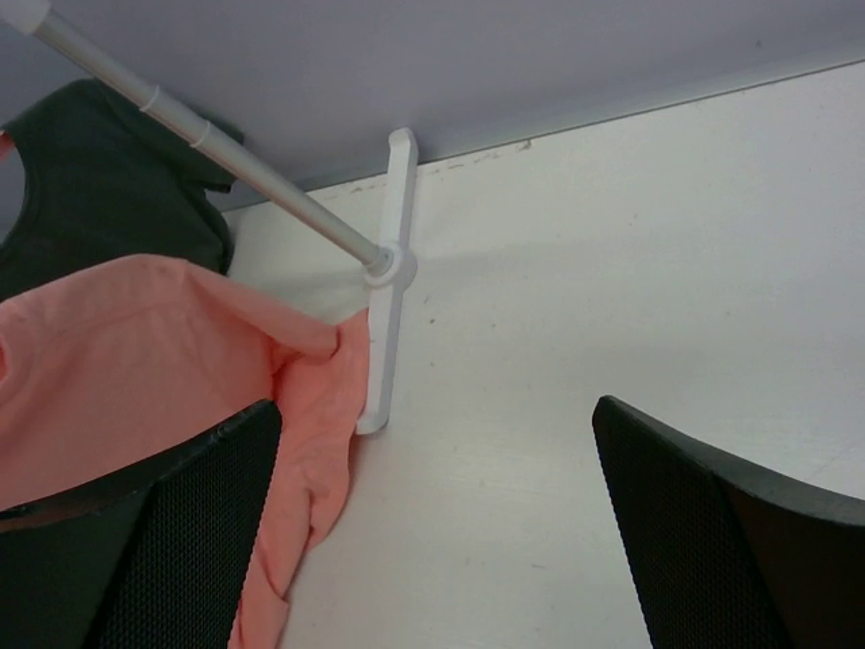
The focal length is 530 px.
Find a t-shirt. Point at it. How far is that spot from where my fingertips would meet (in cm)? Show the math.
Where the fingertips would meet: at (438, 397), depth ≈ 14.9 cm
T-shirt: at (115, 183), depth ≈ 60.8 cm
Ahead = object depth − fingertip depth = 60.8 − 14.9 = 45.9 cm
Right of the fingertips ≈ -37.8 cm
Down from the fingertips ≈ -19.1 cm
Total distance = √(ahead² + right² + down²) = √(45.9² + (-37.8)² + (-19.1)²) = 62.5 cm
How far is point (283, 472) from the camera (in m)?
0.536
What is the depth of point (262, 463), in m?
0.134
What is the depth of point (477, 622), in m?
0.425
